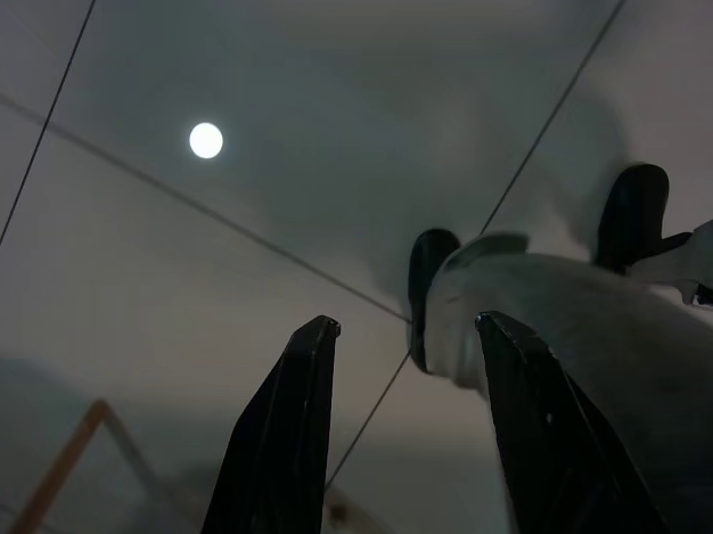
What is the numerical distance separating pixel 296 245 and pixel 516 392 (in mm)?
543

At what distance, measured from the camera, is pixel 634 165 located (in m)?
0.583

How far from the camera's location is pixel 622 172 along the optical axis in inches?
23.02

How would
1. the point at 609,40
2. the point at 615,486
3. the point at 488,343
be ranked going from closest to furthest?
the point at 615,486, the point at 488,343, the point at 609,40

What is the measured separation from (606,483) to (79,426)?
0.712 m

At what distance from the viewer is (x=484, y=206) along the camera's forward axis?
1.960 feet

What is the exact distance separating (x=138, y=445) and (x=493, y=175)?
24.58 inches

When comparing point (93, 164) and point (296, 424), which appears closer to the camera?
point (296, 424)

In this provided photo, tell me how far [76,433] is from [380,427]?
405mm

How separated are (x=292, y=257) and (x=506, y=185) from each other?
0.293m

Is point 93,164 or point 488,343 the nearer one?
point 488,343

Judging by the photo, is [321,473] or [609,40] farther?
[609,40]

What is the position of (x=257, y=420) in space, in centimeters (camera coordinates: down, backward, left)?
(2.5, -7.6, 1.6)

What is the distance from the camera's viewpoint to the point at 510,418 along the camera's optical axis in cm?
9.0

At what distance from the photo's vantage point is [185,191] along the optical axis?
1.997 ft

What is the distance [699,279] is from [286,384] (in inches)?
18.57

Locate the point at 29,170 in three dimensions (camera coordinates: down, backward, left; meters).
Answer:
(-0.129, -0.622, 0.436)

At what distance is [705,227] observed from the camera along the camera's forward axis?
42.5 centimetres

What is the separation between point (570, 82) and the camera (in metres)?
0.568

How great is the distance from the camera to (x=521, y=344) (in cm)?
9.1

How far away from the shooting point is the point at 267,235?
615 mm

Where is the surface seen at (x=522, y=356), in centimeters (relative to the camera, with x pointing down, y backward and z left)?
(1.7, -8.8, -3.2)

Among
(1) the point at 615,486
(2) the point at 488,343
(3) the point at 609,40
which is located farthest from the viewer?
(3) the point at 609,40
